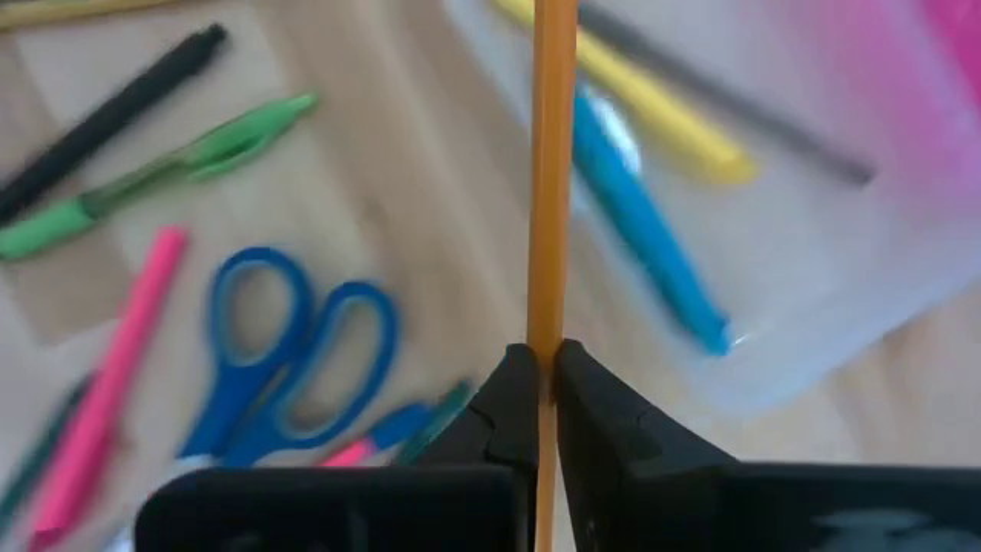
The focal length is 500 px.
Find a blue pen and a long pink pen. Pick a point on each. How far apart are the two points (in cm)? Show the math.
Blue pen: at (618, 192), depth ≈ 19.2 cm
Long pink pen: at (80, 462), depth ≈ 19.0 cm
Offset in the image plane ≈ 23.2 cm
Depth offset = 19.2 − 19.0 = 0.2 cm
Total distance = √(offset in the image plane² + depth offset²) = √(23.2² + 0.2²) = 23.2 cm
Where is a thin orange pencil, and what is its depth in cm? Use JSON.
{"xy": [554, 190], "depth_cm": 9.8}
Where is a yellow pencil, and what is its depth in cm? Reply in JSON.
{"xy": [721, 161], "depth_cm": 19.3}
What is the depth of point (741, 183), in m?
0.204
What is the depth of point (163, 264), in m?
0.192
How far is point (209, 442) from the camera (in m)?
0.193
